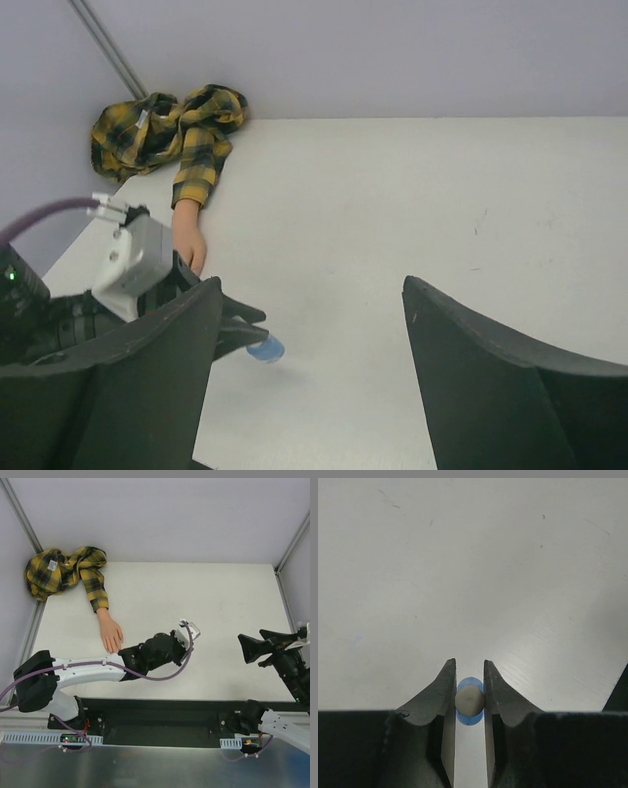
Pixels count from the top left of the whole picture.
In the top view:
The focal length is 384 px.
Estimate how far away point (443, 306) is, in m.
0.111
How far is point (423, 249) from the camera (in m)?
0.575
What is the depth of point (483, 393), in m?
0.080
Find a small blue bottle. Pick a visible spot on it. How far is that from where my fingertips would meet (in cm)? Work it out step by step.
Where the fingertips would meet: pixel (311, 284), depth ≈ 14.9 cm
Small blue bottle: pixel (266, 349), depth ≈ 39.8 cm
Forward = object depth − fingertip depth = 39.8 − 14.9 = 24.9 cm
Right of the fingertips ≈ -4.9 cm
Down from the fingertips ≈ 9.7 cm
Straight-line distance = √(forward² + right² + down²) = √(24.9² + (-4.9)² + 9.7²) = 27.2 cm
